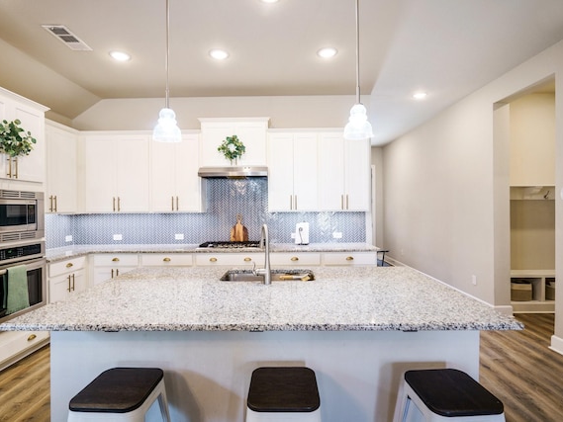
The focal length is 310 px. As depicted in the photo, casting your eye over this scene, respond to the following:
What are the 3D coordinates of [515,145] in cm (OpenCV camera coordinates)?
(302, -84, 403)

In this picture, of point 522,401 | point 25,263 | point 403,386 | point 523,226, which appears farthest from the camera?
point 523,226

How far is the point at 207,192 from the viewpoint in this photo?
4.14 metres

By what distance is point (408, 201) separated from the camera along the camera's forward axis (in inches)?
254

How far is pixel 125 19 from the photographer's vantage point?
2.51 metres

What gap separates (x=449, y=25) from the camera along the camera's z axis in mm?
2541

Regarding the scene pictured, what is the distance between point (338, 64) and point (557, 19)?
1.78m

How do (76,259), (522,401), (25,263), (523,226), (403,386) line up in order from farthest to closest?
(523,226) > (76,259) > (25,263) > (522,401) > (403,386)

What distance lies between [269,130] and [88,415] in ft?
10.8

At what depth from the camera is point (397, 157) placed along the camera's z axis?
7037 mm

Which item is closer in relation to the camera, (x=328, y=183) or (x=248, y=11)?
(x=248, y=11)

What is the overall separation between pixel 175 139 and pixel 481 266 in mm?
3871

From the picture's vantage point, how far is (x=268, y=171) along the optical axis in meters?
3.87

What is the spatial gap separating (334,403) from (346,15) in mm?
2685

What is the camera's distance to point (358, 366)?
157 cm

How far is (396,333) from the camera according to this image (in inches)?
61.3

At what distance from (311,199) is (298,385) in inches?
110

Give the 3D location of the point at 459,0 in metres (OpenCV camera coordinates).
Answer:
(1.27, -1.50, 2.22)

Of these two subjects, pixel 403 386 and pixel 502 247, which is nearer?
pixel 403 386

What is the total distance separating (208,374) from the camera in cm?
158

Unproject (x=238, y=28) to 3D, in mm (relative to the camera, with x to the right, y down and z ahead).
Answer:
(-357, -1542, 2648)

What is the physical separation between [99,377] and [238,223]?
2.79 metres
